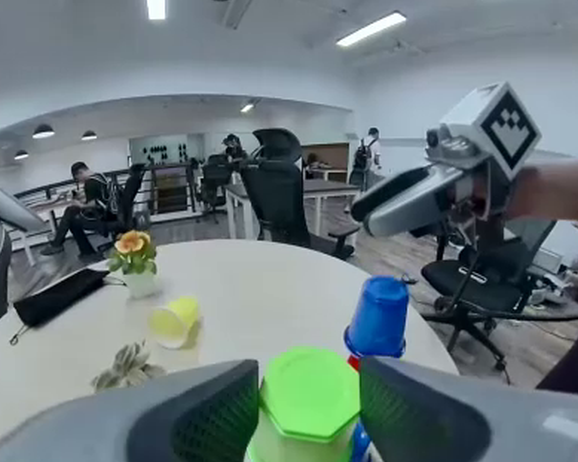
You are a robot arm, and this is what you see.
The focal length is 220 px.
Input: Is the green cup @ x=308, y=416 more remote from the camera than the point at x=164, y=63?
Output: no
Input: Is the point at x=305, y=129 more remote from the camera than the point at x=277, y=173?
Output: yes
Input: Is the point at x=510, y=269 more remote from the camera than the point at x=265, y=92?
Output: no
